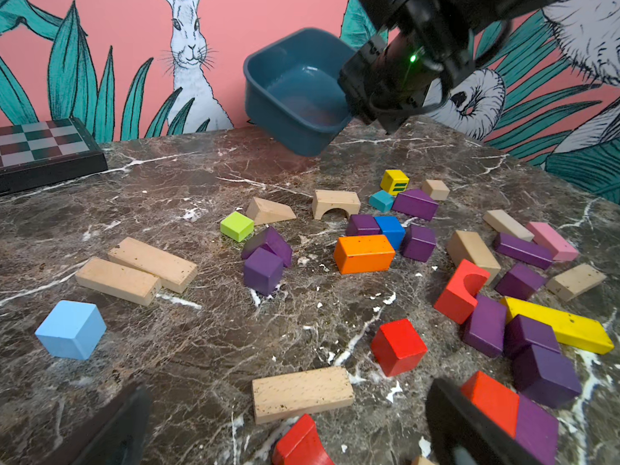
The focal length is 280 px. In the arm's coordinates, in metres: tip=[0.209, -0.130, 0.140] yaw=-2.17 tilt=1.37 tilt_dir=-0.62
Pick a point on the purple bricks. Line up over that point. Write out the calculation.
Purple bricks: at (262, 269)
Spot straight below the gripper: below the picture
Gap right in the picture ≈ -0.013 m
Gap up in the picture ≈ 0.151 m
Picture right, in the arm's axes = (cos(yaw), sin(yaw)) = (cos(-2.17), sin(-2.17)) = (-0.564, -0.826)
Picture up, in the arm's axes = (-sin(yaw), cos(yaw)) = (0.826, -0.564)
Move = gap right × picture right + gap up × picture up = -0.013 × (-0.564, -0.826) + 0.151 × (0.826, -0.564) = (0.132, -0.074) m
New position = tip + move = (0.209, -0.130) + (0.132, -0.074) = (0.341, -0.204) m
Length of the move = √(0.132² + (-0.074)²) = 0.151 m
Already lined up (within 0.02 m)? 0.151 ≥ 0.02, so no
